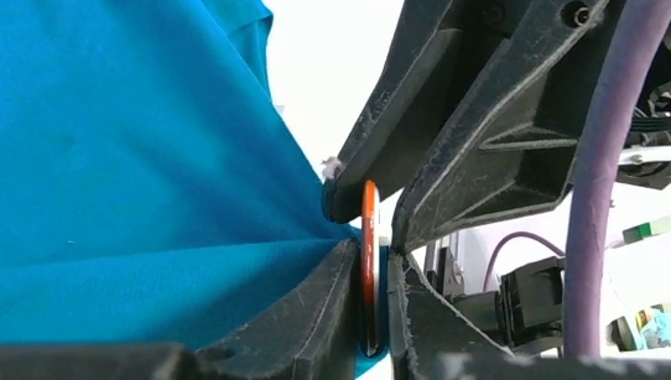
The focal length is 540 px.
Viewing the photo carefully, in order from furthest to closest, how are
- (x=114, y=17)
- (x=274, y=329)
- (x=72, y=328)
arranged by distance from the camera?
(x=114, y=17), (x=72, y=328), (x=274, y=329)

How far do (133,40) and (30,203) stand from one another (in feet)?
0.239

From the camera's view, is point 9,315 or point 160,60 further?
point 160,60

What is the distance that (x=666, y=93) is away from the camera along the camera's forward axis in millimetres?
244

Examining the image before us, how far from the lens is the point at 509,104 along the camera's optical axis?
0.140 metres

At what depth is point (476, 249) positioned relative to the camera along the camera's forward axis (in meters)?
0.798

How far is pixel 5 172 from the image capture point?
0.566 feet

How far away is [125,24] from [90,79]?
0.091ft

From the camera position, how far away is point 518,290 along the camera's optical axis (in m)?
0.535

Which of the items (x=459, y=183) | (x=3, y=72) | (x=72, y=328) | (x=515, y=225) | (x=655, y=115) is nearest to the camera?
(x=459, y=183)

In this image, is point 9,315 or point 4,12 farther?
point 4,12

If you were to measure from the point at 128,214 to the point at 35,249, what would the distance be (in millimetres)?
31

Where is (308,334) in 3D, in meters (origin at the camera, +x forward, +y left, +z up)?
(0.083, 0.004, -0.022)

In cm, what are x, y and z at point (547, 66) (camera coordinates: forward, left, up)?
(13.6, -5.6, 3.3)

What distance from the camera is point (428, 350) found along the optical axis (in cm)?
7.5

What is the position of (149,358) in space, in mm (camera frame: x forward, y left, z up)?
(35, 12, -11)

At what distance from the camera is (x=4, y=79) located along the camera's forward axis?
0.185 metres

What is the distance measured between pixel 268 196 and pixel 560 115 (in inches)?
4.34

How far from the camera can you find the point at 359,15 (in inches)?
22.95

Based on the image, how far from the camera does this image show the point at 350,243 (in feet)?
0.457

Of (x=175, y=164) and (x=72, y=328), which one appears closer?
(x=72, y=328)

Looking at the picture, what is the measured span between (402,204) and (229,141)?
0.339 ft
